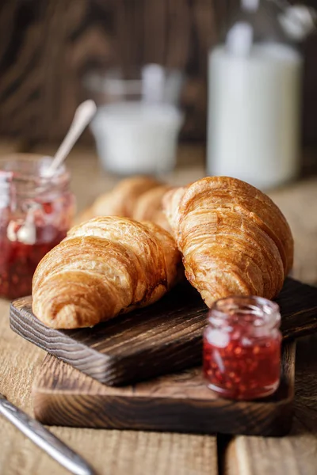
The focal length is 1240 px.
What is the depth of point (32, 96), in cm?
138.1
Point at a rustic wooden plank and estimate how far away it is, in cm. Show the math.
Position in the image: (159, 402)
Opposite edges: (33, 395), (290, 409)
Size in the image = sqrt((290 - 33)^2 + (409 - 395)^2) = 257 px
Physical size ≈ 13.8 cm
Distance from the camera = focal length * physical size / size in the image = 1240 * 13.8 / 257 = 66.6 cm
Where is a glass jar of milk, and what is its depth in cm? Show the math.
Position in the image: (137, 119)
Opposite edges: (137, 70), (137, 173)
Size in the image = 173 - 70 = 103 px
Physical size ≈ 10.2 cm
Distance from the camera = focal length * physical size / size in the image = 1240 * 10.2 / 103 = 122.8 cm
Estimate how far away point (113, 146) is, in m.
1.211
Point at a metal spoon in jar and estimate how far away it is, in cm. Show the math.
Position in the image: (50, 172)
Opposite edges: (18, 241), (89, 100)
Size in the image = sqrt((89 - 18)^2 + (241 - 100)^2) = 158 px
Physical size ≈ 11.4 cm
Distance from the camera = focal length * physical size / size in the image = 1240 * 11.4 / 158 = 89.5 cm
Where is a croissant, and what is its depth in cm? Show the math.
Position in the image: (104, 272)
Opposite edges: (32, 302), (175, 244)
Size in the image = sqrt((175 - 32)^2 + (302 - 244)^2) = 154 px
Physical size ≈ 8.9 cm
Distance from the camera = focal length * physical size / size in the image = 1240 * 8.9 / 154 = 71.7 cm
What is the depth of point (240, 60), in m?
1.142
